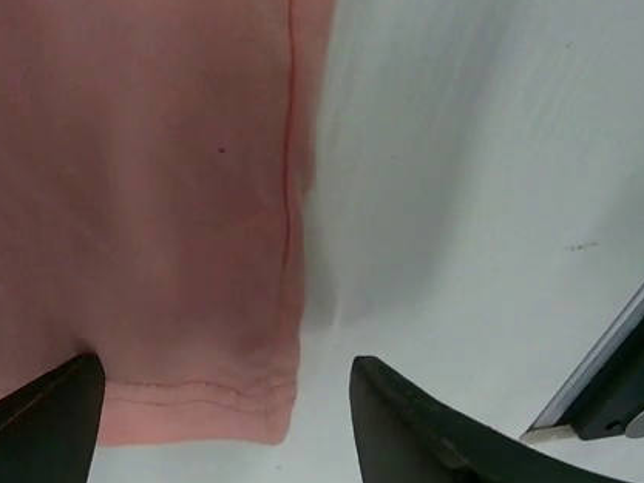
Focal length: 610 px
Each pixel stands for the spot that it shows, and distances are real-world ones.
What's the length of the vector from the point at (107, 11) to the point at (397, 167)? 2.6 in
In this picture, how far from the camera is the point at (107, 11)? 3.7 in
The point at (14, 428) or the point at (309, 128), which one's closer? The point at (14, 428)
Depth reading at the point at (504, 147)? 5.4 in
From the camera's viewpoint, is the point at (322, 363) closer in than the point at (397, 167)? Nope
how far apart the point at (14, 428) and the point at (322, 363) 3.7 in
I'd like the distance from the camera to the point at (340, 10). 4.2 in
Quick check: how far is the point at (504, 147) from the point at (340, 10)? 2.0 in
